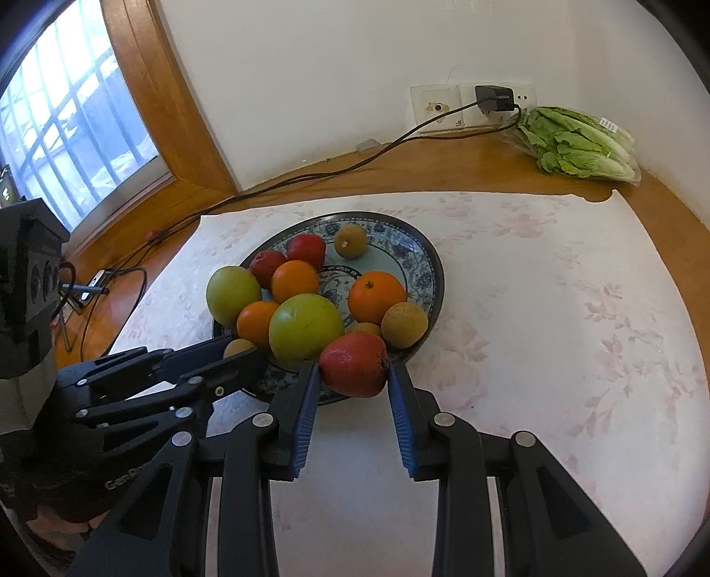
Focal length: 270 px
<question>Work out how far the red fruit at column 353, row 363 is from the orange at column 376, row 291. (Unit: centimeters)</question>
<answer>Around 5.7 cm.</answer>
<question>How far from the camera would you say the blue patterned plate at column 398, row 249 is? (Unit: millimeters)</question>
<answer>Maybe 212 mm.</answer>
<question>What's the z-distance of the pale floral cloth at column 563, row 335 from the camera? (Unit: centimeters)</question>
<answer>Approximately 13.7 cm.</answer>
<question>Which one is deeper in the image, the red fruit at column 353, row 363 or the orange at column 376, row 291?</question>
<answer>Probably the orange.</answer>
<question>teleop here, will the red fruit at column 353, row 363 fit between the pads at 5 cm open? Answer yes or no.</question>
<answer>Yes</answer>
